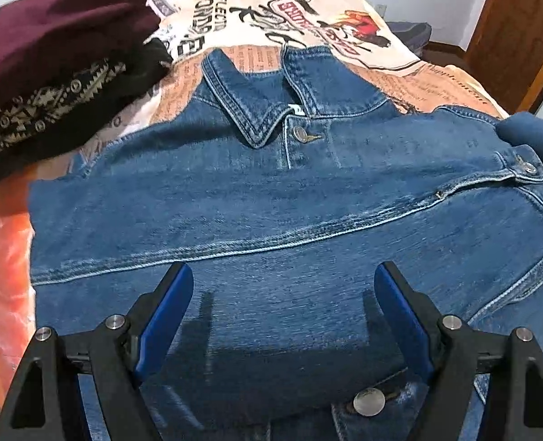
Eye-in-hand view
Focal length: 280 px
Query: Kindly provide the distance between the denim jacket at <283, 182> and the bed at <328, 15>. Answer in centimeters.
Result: About 50.5 cm, straight-line.
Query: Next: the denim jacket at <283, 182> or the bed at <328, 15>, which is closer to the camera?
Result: The denim jacket is in front.
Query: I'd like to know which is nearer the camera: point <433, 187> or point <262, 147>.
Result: That's point <433, 187>.
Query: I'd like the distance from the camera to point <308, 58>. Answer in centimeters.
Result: I'd estimate 23.2 cm.
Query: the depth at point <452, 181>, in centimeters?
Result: I'd estimate 17.2 cm.
